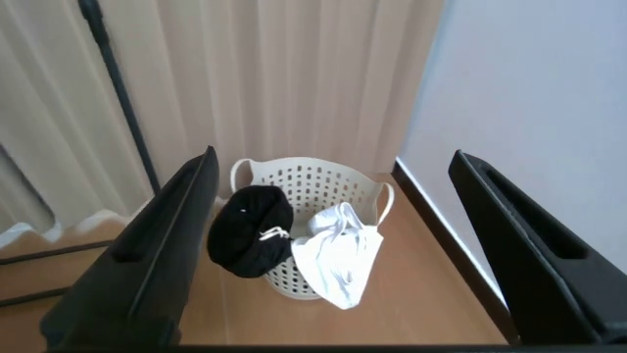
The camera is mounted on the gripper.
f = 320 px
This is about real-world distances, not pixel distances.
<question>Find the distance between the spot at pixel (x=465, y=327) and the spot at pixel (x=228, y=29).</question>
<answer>1.204 m</answer>
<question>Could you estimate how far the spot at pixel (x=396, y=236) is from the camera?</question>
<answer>1.293 m</answer>
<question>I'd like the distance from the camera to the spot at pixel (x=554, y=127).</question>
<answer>0.790 m</answer>
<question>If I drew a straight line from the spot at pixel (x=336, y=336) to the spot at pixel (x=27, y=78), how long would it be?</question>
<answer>1.162 m</answer>
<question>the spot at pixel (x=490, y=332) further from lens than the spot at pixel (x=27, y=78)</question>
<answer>yep</answer>
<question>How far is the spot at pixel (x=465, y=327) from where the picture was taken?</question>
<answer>1.040 m</answer>
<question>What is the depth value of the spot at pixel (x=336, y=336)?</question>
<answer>0.984 m</answer>
